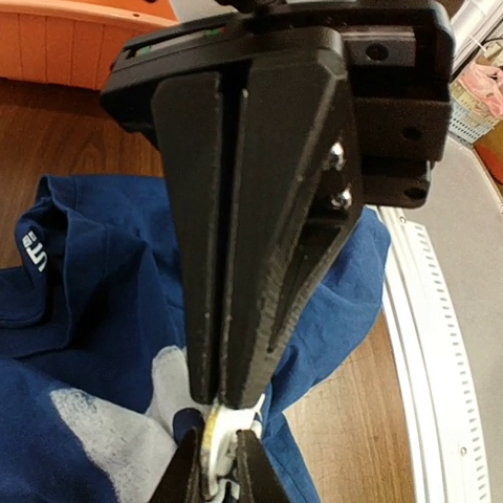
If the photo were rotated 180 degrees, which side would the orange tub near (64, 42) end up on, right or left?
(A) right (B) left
(A)
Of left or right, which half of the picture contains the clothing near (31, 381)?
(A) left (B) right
(A)
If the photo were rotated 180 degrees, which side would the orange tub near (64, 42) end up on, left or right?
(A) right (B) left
(A)
